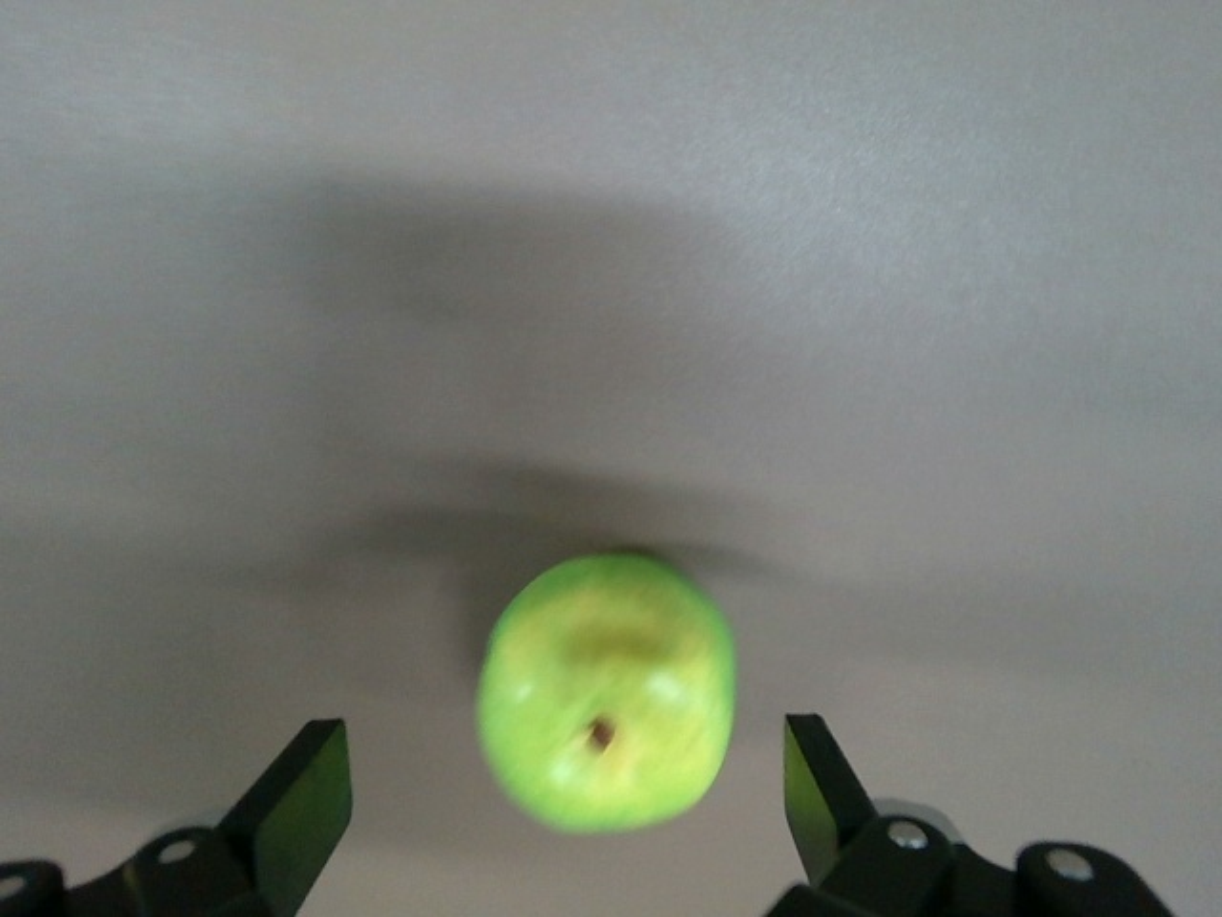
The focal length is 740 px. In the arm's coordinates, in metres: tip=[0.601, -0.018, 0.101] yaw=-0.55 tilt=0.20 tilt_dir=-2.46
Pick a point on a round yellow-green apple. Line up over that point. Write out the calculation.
Round yellow-green apple: pixel (608, 694)
Going straight down, the gripper lands at: (586, 622)
Offset right in the image ≈ 0.006 m
Offset up in the image ≈ -0.017 m
Image right, in the arm's axes = (cos(yaw), sin(yaw)) = (cos(-0.55), sin(-0.55)) = (0.853, -0.523)
Image up, in the arm's axes = (-sin(yaw), cos(yaw)) = (0.523, 0.853)
Move = offset right · image right + offset up · image up = 0.006 · (0.853, -0.523) + (-0.017) · (0.523, 0.853) = (-0.004, -0.018) m
Target = tip + move = (0.601, -0.018) + (-0.004, -0.018) = (0.597, -0.036) m
Length of the move = √((-0.004)² + (-0.018)²) = 0.018 m
Already lined up (within 0.02 m)? 0.018 < 0.02, so yes
